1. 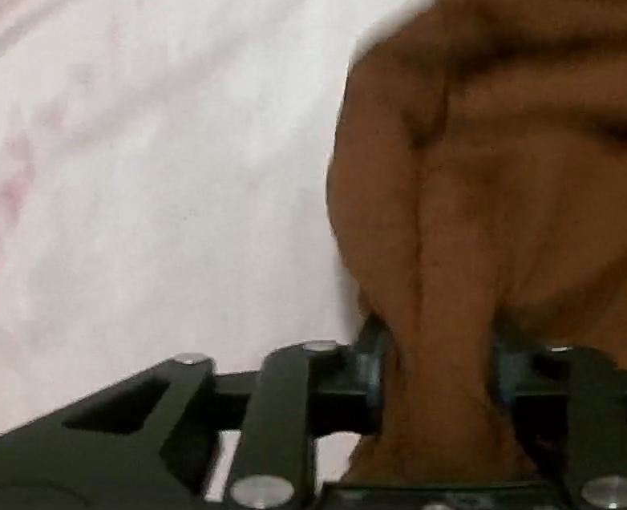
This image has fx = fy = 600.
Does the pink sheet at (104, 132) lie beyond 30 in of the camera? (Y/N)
N
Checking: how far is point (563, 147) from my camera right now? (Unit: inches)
Along the camera's viewing axis, point (563, 147) is 8.2 in out.
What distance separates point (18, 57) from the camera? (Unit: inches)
The camera is separated from point (18, 57) by 16.5 in.
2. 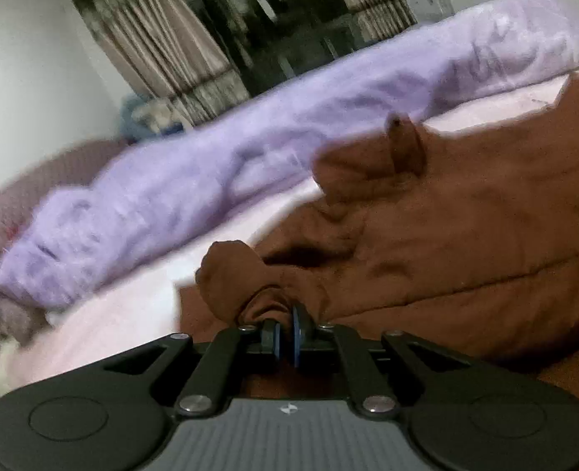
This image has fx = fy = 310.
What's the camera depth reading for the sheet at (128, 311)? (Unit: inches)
Judging by eye, the sheet at (128, 311) is 16.2 in from the camera.
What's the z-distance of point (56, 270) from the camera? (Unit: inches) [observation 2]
Point (56, 270) is at a depth of 24.2 in.
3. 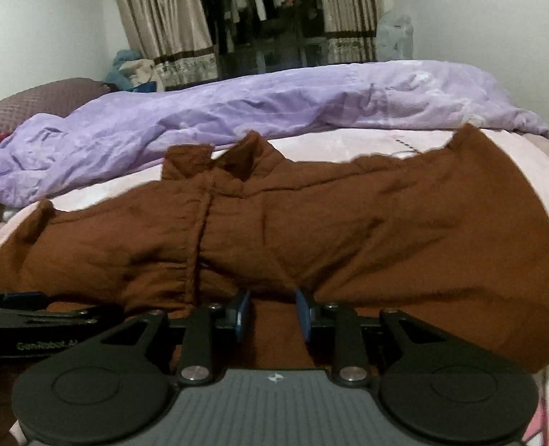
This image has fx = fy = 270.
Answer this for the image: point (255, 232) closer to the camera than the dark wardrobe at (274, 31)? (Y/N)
Y
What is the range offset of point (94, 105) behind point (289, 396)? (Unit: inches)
The distance from the camera to point (94, 105) exceeds that to point (289, 396) by 45.5 in.
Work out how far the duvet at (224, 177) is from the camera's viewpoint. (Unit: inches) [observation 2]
The duvet at (224, 177) sits 19.8 in from the camera.
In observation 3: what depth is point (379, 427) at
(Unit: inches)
The depth at point (379, 427) is 1.5 in.
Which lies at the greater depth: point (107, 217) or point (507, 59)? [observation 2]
Checking point (107, 217) against point (507, 59), the farther from the camera turns out to be point (107, 217).
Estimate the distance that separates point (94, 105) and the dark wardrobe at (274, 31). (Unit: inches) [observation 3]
Measured in 3D, the distance from point (94, 105) to the dark wardrobe at (274, 31) is 95.7 in.
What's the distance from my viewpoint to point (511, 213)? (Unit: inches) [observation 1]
The estimated depth of point (511, 213) from the camera is 7.5 in.
